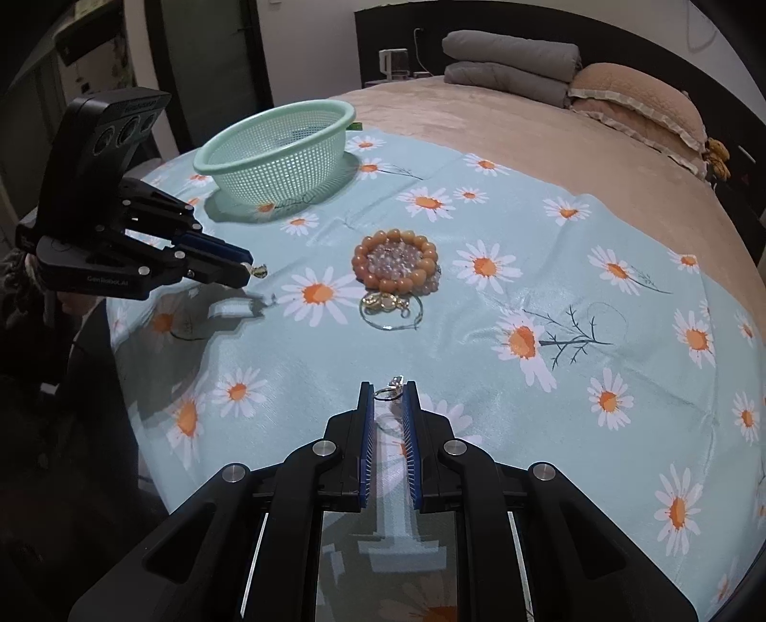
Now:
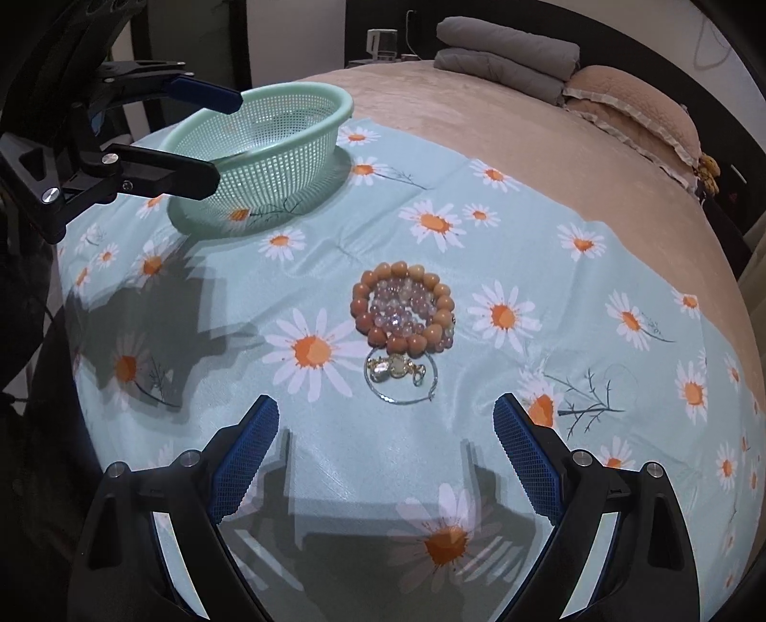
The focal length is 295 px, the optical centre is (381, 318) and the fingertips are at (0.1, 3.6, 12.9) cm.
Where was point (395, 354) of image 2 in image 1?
[386, 294]
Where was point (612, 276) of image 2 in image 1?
[596, 235]
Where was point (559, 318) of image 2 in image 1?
[540, 267]
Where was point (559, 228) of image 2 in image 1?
[545, 202]
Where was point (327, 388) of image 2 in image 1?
[326, 317]
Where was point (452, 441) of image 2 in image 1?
[433, 360]
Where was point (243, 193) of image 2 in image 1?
[266, 189]
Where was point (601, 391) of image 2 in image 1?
[584, 325]
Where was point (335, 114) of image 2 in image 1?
[339, 121]
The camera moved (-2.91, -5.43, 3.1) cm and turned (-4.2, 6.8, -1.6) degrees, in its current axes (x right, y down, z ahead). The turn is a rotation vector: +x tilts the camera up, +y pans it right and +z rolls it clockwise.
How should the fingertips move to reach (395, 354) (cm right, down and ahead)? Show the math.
Match in image 1: (386, 294)
Lens distortion: small
With the camera's turn undone = (386, 294) rotated by (4.2, -6.8, 1.6) degrees = (352, 272)
Shift in y = 272 - 354 = -82 px
Pixels from centre = 272 - 318 = -46 px
Depth = (focal length * move down - pixels from centre * move ahead) / shift = (295 * (-5.43) - (-46) * 3.1) / (-82) = (-1601.85 - (-142.6)) / (-82) = -1459.25 / (-82) = 17.8 cm
Right of the camera = (x - centre x) * depth / focal length = (395 - 381) * 17.8 / 295 = 0.8 cm
Down from the camera = (y - centre y) * depth / focal length = (354 - 318) * 17.8 / 295 = 2.2 cm
Offset = (right, down, depth) - fingertips = (0.8, 2.2, 17.8) - (0.1, 3.6, 12.9) = (0.7, -1.4, 4.9) cm
Between the fingers? no
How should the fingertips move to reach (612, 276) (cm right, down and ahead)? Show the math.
Match in image 1: (596, 235)
Lens distortion: too large to triangulate
Estimated depth: about 21.5 cm
Right of the camera: about 22.0 cm
Down from the camera: about -4.0 cm
Offset = (right, down, depth) - fingertips = (22.0, -4.0, 21.5) - (0.1, 3.6, 12.9) = (21.9, -7.6, 8.6) cm
Between the fingers? no
